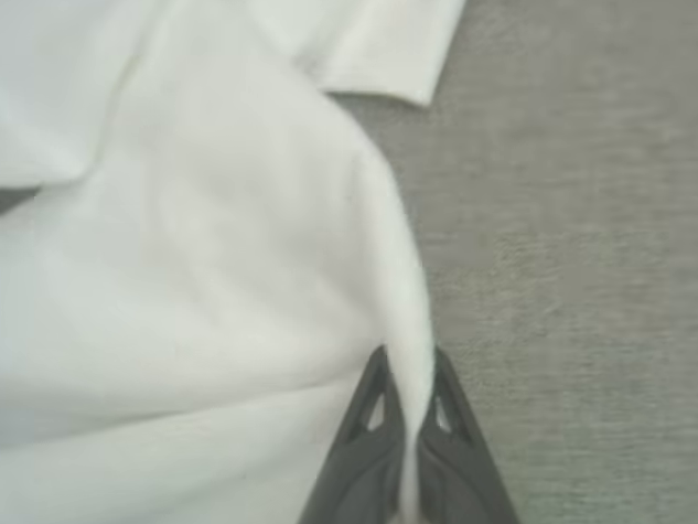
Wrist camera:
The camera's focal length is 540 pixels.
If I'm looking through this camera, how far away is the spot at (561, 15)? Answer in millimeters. 156 millimeters
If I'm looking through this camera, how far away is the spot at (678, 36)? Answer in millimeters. 149 millimeters
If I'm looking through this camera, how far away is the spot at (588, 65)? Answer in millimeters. 150 millimeters
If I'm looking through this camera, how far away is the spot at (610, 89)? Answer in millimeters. 146 millimeters
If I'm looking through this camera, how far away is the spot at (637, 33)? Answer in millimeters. 151 millimeters
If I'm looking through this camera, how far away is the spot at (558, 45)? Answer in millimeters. 153 millimeters
